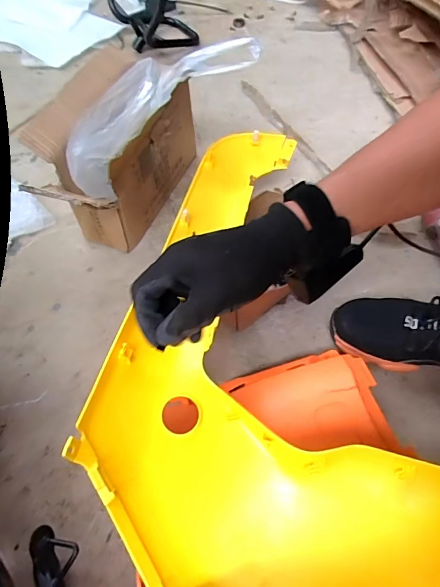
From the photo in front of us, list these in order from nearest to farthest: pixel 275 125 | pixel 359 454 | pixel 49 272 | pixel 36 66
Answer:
1. pixel 359 454
2. pixel 49 272
3. pixel 275 125
4. pixel 36 66

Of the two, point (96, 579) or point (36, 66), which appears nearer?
point (96, 579)

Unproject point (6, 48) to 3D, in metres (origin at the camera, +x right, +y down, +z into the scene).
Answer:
(-0.603, -0.691, 1.047)

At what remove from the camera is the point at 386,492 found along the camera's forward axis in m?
0.362

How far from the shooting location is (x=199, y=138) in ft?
2.786

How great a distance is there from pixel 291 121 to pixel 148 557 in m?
0.821

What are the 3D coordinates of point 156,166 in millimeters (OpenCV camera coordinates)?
(-109, -219, 643)

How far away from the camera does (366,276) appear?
2.048 feet

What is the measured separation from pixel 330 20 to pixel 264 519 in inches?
49.08

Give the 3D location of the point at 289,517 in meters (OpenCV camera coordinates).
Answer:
(0.068, 0.219, 0.363)

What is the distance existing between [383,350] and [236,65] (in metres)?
0.461

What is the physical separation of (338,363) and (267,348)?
0.117 meters

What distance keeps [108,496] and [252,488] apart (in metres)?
0.139

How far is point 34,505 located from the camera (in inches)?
19.05

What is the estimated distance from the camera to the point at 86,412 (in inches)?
14.75

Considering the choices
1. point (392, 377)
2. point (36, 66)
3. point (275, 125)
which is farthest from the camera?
point (36, 66)

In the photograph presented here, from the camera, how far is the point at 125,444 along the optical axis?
0.377 metres

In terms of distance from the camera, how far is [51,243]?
70.4cm

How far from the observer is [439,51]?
2.696ft

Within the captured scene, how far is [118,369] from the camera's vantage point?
0.409 meters

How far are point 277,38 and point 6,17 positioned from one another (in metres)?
0.853

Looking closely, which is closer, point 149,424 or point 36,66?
point 149,424

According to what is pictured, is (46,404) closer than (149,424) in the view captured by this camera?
No
